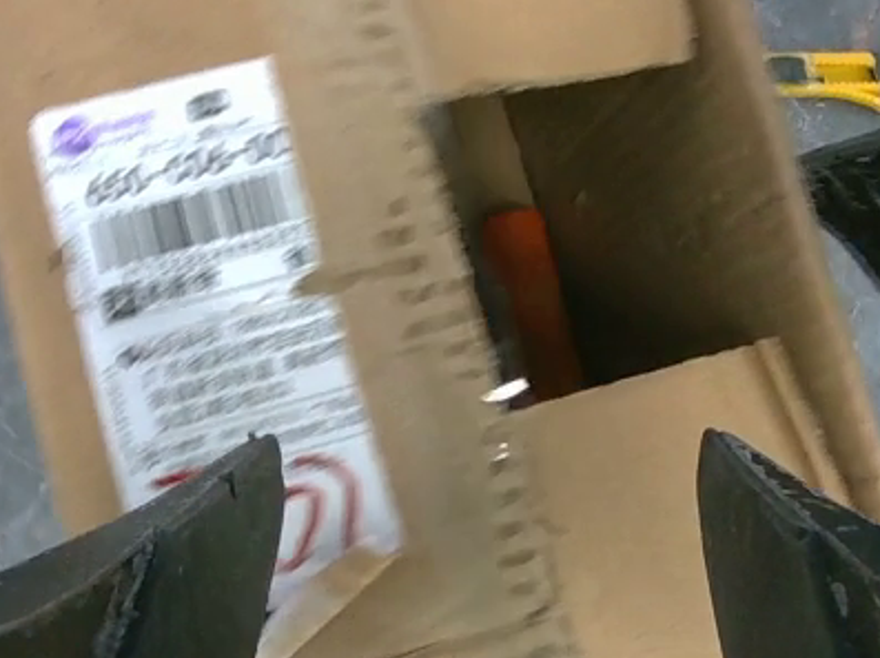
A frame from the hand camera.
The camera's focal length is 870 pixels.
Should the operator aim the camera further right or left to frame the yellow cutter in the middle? right
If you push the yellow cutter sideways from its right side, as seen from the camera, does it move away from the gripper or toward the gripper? toward the gripper
